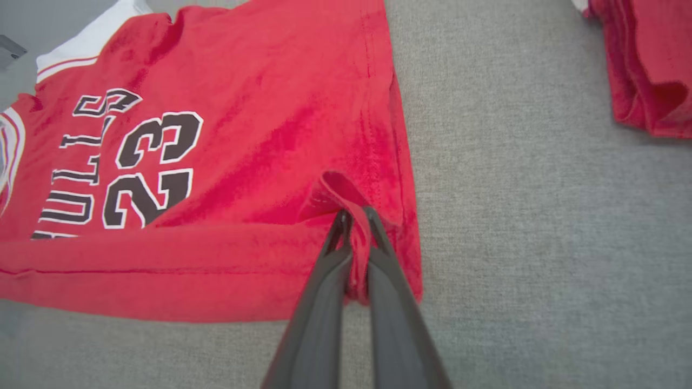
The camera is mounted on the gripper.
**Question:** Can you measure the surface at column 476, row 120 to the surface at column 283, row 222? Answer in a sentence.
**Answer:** The real-world distance between the surface at column 476, row 120 and the surface at column 283, row 222 is approximately 12.3 centimetres.

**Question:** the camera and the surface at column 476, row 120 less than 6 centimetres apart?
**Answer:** no

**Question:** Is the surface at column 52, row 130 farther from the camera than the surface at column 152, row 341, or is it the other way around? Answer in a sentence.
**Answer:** Ranking the surface at column 52, row 130 and the surface at column 152, row 341 by depth, the farther comes out as the surface at column 52, row 130.

